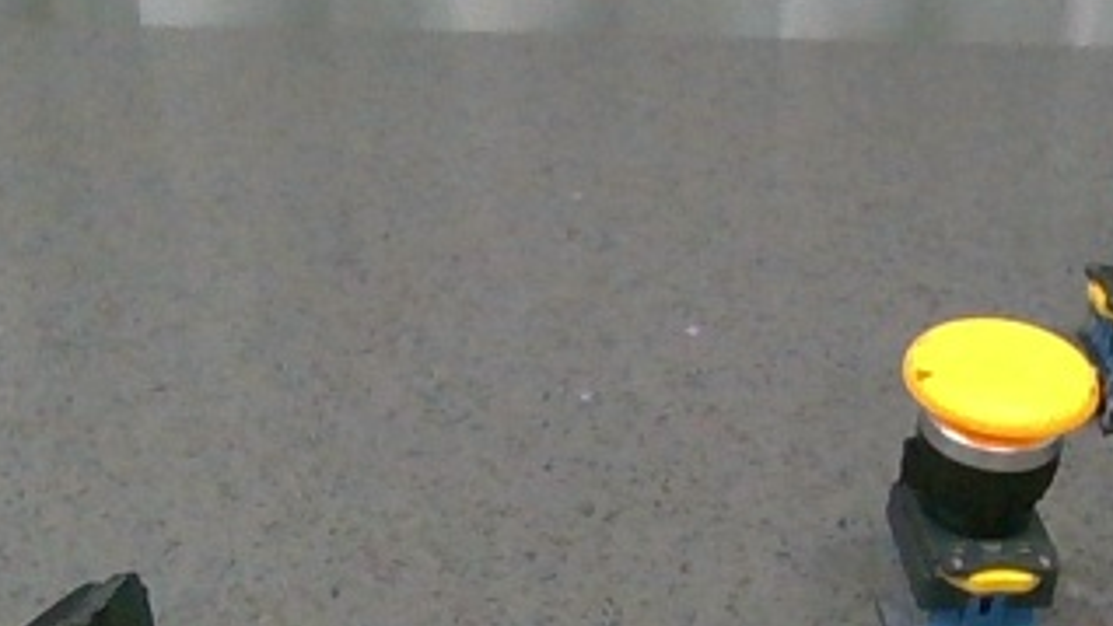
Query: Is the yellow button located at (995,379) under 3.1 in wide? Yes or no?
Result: yes
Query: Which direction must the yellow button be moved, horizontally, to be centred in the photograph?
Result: left
